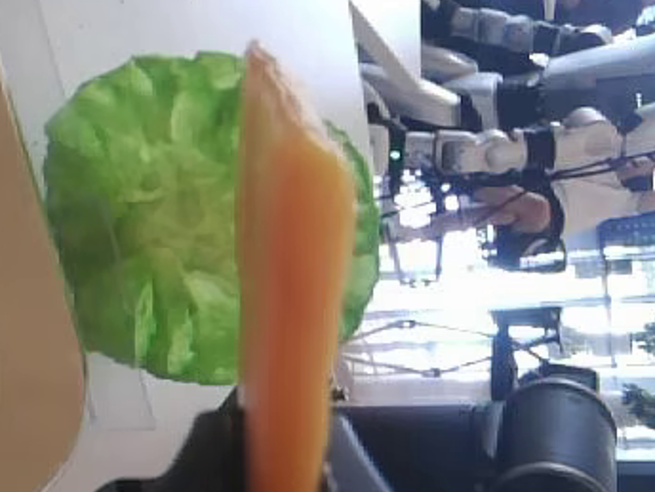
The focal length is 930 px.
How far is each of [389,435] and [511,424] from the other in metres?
0.06

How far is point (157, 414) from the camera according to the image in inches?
14.15

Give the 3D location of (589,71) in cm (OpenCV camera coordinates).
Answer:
(37.5, -25.1, 137.7)

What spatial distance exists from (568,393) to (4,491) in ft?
1.06

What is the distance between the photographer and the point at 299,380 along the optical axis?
7.7cm

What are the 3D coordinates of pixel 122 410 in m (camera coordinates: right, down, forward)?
(-0.070, 0.056, 0.314)

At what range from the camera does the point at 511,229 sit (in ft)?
11.24

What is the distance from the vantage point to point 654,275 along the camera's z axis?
4236 mm

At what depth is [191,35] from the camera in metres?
0.42

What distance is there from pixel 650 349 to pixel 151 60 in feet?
13.74

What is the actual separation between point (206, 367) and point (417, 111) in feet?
3.35

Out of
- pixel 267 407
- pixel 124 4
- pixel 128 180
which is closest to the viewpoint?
pixel 267 407

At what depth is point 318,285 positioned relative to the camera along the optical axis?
0.07m

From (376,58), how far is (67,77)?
712mm

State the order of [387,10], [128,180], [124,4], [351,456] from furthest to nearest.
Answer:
[387,10], [124,4], [128,180], [351,456]

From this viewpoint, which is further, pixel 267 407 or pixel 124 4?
pixel 124 4

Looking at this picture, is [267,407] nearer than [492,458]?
Yes

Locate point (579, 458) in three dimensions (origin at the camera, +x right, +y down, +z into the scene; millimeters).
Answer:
(115, 97, 439)

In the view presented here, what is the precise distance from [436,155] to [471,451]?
83.6cm

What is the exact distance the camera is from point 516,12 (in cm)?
207.1

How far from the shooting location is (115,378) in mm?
316

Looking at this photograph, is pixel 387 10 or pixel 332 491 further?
pixel 387 10

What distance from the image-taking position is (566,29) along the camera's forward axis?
5.280 ft
